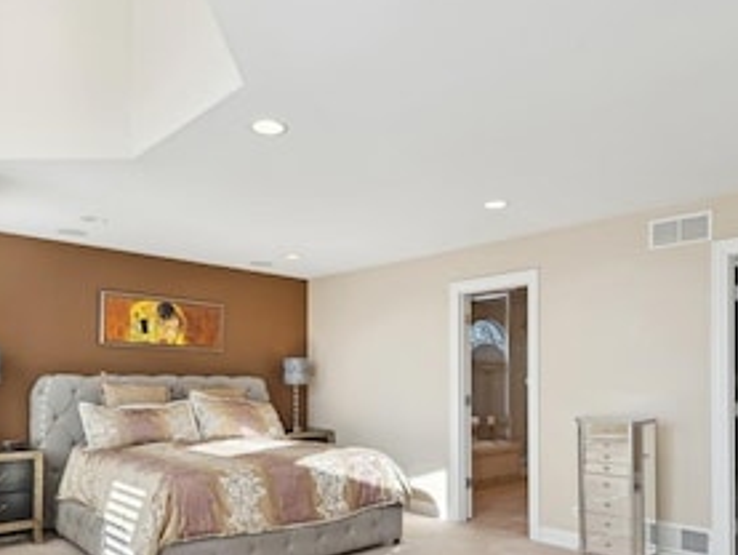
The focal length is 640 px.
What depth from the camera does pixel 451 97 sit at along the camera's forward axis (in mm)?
2906

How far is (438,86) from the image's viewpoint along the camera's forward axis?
281 cm

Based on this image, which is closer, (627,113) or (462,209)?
(627,113)

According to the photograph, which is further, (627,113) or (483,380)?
(483,380)

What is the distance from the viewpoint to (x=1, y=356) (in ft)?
16.6

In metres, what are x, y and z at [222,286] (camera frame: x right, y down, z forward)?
(-1.55, 0.15, 6.64)

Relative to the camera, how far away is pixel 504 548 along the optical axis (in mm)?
4601

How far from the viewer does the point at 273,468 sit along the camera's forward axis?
3941 mm

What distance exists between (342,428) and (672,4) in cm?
523

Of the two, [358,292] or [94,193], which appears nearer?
[94,193]

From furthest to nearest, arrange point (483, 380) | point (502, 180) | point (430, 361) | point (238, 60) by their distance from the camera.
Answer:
point (483, 380) > point (430, 361) > point (502, 180) > point (238, 60)

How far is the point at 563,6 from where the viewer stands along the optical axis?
2283 mm

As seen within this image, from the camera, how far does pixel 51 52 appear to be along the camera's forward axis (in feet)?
11.4

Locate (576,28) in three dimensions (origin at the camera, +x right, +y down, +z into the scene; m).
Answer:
(0.69, -0.81, 2.41)

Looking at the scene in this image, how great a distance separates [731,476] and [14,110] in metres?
4.62

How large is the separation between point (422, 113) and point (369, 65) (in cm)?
50

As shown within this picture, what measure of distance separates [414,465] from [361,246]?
212 cm

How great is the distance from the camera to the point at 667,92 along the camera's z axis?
9.51 ft

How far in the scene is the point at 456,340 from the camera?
18.9 ft

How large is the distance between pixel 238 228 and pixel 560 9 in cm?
324

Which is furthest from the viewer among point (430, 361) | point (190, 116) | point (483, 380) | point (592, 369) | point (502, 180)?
point (483, 380)

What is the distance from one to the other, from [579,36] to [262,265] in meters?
4.60

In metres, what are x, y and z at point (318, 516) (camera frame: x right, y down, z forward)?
(-0.35, 1.60, 4.04)
